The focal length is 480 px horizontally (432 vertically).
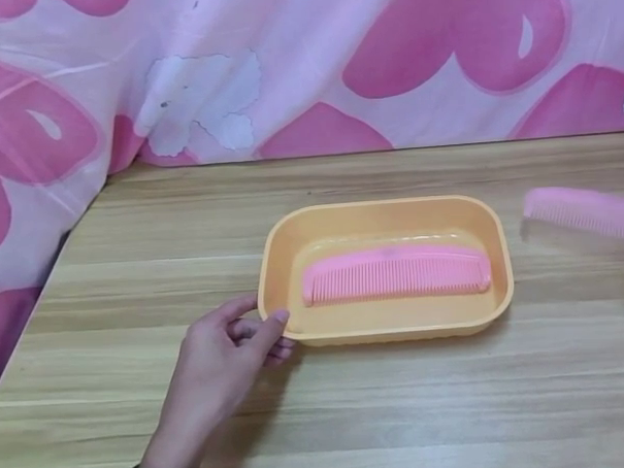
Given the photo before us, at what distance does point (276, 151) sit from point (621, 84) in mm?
444

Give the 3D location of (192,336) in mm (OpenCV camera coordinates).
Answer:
(-92, 91, 418)

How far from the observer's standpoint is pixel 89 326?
576 mm

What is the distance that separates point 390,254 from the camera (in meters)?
0.515

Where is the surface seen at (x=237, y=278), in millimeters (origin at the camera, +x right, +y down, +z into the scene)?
(-80, 54, 565)

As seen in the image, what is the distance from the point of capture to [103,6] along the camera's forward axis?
479mm

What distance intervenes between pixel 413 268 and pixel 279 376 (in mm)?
178

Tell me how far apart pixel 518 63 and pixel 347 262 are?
1.031 ft

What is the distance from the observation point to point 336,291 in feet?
1.671

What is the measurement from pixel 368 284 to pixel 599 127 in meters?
0.378

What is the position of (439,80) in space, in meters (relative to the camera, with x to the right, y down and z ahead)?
(0.147, -0.200, 0.537)

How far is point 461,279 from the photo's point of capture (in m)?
0.487

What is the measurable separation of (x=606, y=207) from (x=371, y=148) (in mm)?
306

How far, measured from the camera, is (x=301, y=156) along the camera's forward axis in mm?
658

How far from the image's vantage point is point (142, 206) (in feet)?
2.176

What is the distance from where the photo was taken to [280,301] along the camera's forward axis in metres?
0.537

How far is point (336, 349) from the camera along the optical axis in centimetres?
49.8

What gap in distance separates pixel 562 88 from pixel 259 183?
405 mm
